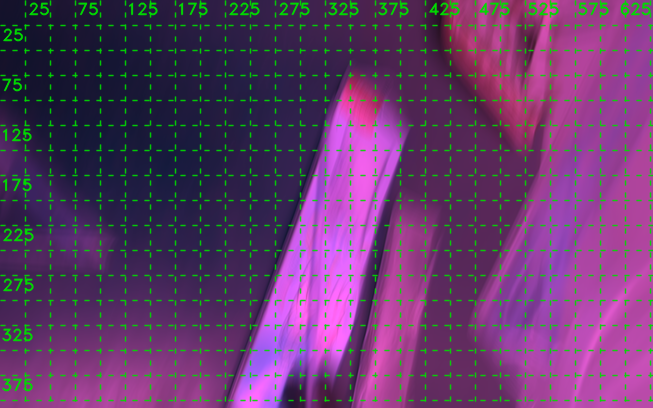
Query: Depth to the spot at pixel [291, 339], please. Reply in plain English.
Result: From where the picture was taken, the spot at pixel [291, 339] is about 245mm away.
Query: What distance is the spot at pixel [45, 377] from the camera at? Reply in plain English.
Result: The spot at pixel [45, 377] sits 151mm from the camera.
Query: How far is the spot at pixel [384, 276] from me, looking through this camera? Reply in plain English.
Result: Along the camera's viewing axis, the spot at pixel [384, 276] is 327mm out.
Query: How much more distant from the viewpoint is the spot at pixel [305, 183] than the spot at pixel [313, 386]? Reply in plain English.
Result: In this image, the spot at pixel [305, 183] is behind the spot at pixel [313, 386] by roughly 159mm.
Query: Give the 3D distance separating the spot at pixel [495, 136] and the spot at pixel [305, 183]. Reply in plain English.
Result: Measured point to point, the spot at pixel [495, 136] and the spot at pixel [305, 183] are 343mm apart.
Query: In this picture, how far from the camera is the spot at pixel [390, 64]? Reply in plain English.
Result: The distance between the lens and the spot at pixel [390, 64] is 308mm.
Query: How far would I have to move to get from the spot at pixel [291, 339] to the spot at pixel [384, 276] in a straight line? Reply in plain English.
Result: The 3D distance between the spot at pixel [291, 339] and the spot at pixel [384, 276] comes to 111mm.
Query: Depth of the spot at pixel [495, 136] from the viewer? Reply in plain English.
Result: Relative to the camera, the spot at pixel [495, 136] sits at a depth of 494mm.
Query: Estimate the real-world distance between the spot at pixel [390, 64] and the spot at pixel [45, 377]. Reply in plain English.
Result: The segment joining the spot at pixel [390, 64] and the spot at pixel [45, 377] has a length of 288mm.
